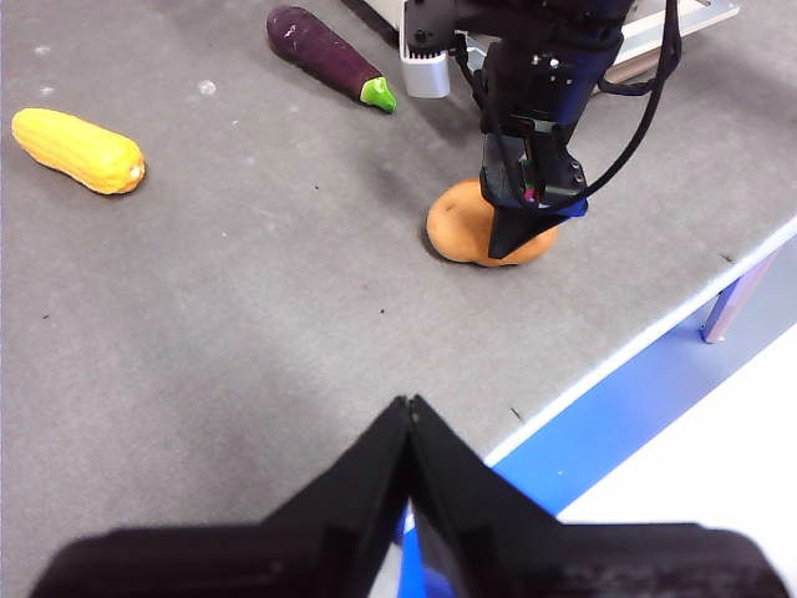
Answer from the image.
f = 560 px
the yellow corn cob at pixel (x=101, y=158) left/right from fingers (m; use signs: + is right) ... -0.235
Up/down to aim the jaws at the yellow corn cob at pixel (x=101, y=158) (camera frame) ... up
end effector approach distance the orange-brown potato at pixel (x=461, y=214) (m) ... 0.292
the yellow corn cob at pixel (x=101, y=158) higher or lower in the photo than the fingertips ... higher
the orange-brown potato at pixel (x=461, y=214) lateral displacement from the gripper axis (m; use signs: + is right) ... 0.037
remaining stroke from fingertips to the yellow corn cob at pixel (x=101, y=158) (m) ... 0.339
